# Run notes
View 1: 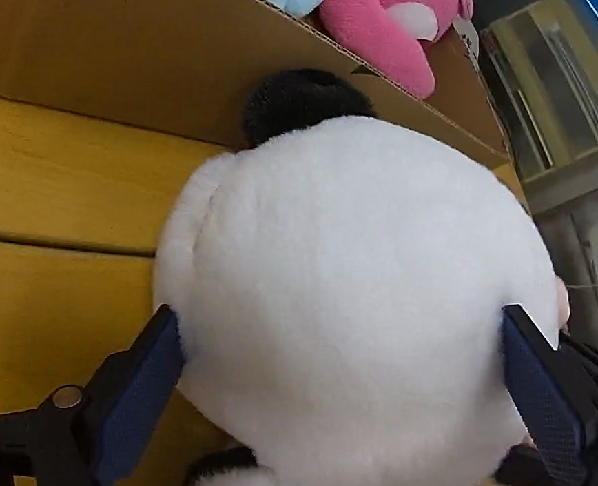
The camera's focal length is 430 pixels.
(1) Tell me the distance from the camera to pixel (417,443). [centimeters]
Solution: 10.3
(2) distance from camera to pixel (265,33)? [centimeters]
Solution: 12.3
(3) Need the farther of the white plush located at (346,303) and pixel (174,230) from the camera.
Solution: pixel (174,230)
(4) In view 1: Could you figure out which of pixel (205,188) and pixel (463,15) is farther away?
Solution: pixel (463,15)
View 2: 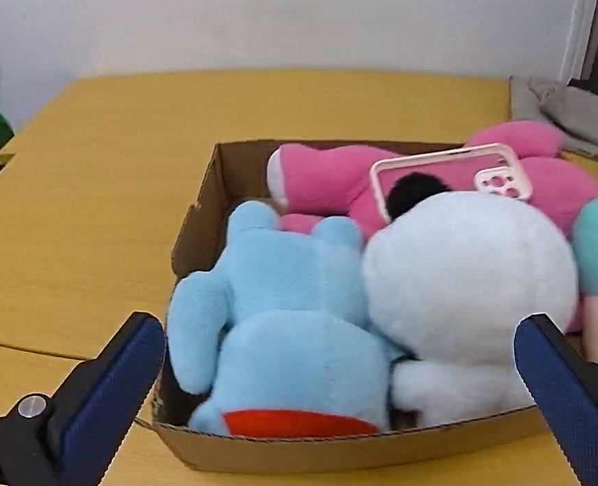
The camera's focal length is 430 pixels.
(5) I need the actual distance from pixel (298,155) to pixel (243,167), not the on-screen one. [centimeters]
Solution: 9.2
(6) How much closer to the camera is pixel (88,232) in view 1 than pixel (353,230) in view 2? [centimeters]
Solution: 22.8
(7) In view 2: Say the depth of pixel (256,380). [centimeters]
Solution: 24.3
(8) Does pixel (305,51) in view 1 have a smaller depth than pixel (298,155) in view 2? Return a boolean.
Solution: True
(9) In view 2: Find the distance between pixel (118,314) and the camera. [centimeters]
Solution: 39.4
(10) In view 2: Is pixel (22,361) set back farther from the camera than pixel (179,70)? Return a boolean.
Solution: False
